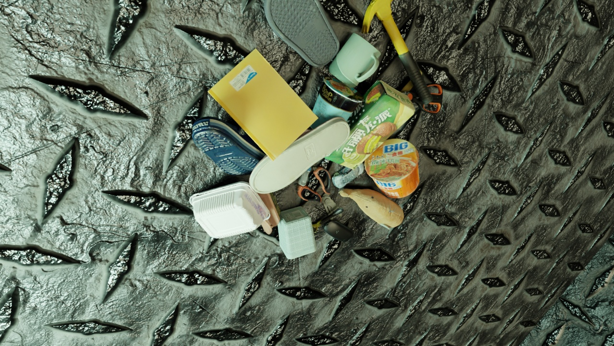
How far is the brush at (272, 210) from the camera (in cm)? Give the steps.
Edge pixels: (266, 193), (269, 234)
Real span parallel to the image plane: about 10.7 cm
Apparent span = sqrt((269 - 266)^2 + (234 - 193)^2) = 41 px
Focal length: about 440 px
Depth = focal length * real span / apparent span = 440 * 10.7 / 41 = 114.8 cm
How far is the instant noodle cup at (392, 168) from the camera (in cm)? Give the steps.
Edge pixels: (391, 138), (392, 198)
Real span parallel to the image plane: about 17.0 cm
Apparent span = sqrt((392 - 391)^2 + (198 - 138)^2) = 60 px
Depth = focal length * real span / apparent span = 440 * 17.0 / 60 = 124.7 cm
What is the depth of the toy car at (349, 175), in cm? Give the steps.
Edge pixels: (333, 183), (363, 164)
Real span parallel to the image plane: about 10.2 cm
Apparent span = sqrt((363 - 333)^2 + (183 - 164)^2) = 36 px
Depth = focal length * real span / apparent span = 440 * 10.2 / 36 = 124.7 cm
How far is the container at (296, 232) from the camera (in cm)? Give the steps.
Edge pixels: (290, 208), (300, 256)
Real span parallel to the image plane: about 13.7 cm
Apparent span = sqrt((300 - 290)^2 + (256 - 208)^2) = 49 px
Depth = focal length * real span / apparent span = 440 * 13.7 / 49 = 123.0 cm
